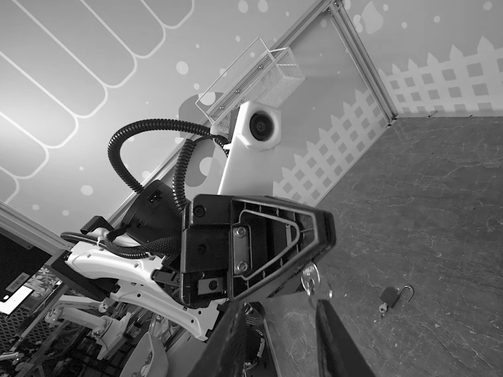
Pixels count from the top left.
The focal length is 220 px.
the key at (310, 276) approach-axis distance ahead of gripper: 0.028 metres
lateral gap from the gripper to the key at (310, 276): Right 0.017 metres
